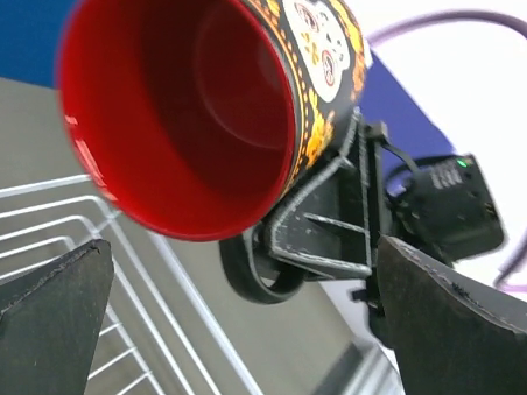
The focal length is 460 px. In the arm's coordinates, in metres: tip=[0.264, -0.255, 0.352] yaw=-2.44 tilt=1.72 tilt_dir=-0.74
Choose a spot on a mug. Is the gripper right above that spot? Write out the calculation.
Mug: at (211, 77)
Spot straight below the gripper: below the picture
Error right in the picture ~ -0.019 m
Error up in the picture ~ 0.105 m
Picture right, in the arm's axes = (cos(yaw), sin(yaw)) = (cos(-2.44), sin(-2.44)) = (-0.764, -0.645)
Picture up, in the arm's axes = (-sin(yaw), cos(yaw)) = (0.645, -0.764)
Move = error right * picture right + error up * picture up = -0.019 * (-0.764, -0.645) + 0.105 * (0.645, -0.764) = (0.082, -0.068) m
Goal = tip + move = (0.264, -0.255) + (0.082, -0.068) = (0.346, -0.323) m
Length of the move = sqrt(0.082**2 + (-0.068)**2) = 0.107 m
Lined up (within 0.02 m)? 0.107 >= 0.02, so no
